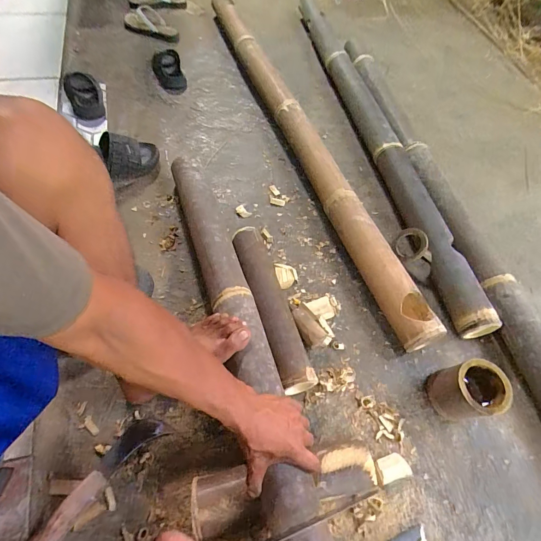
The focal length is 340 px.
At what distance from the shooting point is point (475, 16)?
1.49 m

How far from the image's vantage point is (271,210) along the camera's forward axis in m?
0.88

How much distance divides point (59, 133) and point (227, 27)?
1659mm

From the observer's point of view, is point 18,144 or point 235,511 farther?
point 235,511

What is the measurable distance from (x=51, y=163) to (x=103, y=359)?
0.600 feet

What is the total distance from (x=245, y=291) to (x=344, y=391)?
0.26 m

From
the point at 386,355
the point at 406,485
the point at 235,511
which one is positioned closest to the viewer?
the point at 235,511

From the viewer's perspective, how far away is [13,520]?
0.48 meters

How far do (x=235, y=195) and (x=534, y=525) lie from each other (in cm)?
87.4

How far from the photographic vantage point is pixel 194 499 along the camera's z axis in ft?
1.63

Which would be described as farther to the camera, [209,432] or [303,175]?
[303,175]

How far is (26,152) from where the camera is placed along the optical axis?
0.27 m

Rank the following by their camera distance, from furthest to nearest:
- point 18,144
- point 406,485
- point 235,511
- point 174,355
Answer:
point 406,485 → point 235,511 → point 174,355 → point 18,144

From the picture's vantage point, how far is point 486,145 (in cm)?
109.3

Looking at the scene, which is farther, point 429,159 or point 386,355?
point 429,159

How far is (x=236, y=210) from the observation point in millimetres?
872

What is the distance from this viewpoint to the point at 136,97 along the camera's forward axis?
1.05 metres

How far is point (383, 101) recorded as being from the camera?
1055 mm

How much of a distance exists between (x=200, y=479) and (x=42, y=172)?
0.47 metres

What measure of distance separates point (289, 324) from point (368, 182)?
0.52 m

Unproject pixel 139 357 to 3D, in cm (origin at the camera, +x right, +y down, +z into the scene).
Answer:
(-13.2, 8.8, 34.6)

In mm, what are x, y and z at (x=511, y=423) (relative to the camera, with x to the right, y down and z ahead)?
(448, 284, 636)

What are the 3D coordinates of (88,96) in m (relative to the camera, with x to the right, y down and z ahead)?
(-0.503, -0.482, 0.944)
